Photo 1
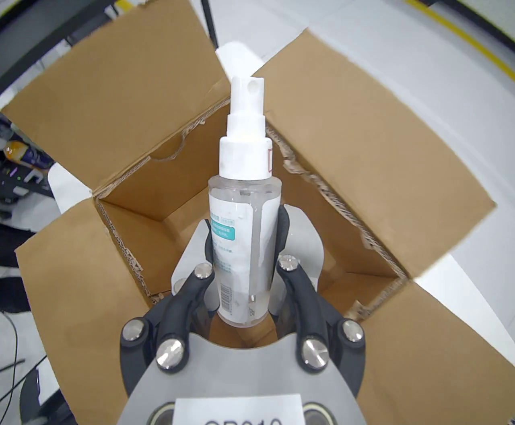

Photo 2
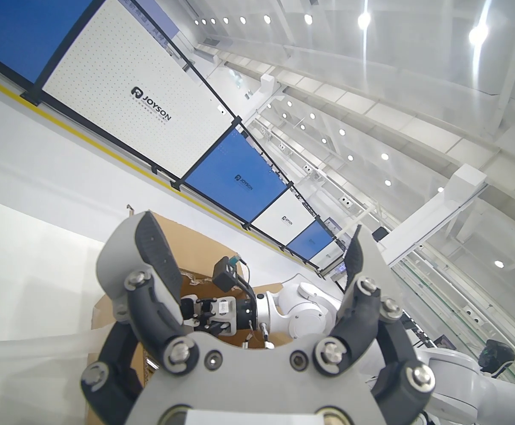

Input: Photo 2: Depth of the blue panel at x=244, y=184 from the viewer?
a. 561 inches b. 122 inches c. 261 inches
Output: b. 122 inches
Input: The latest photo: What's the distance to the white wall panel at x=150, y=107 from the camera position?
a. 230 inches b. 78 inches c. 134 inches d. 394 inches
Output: b. 78 inches
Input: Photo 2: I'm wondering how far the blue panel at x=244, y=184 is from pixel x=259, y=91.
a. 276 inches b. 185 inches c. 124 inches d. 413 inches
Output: a. 276 inches
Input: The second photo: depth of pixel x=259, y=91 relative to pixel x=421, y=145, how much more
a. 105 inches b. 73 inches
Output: b. 73 inches
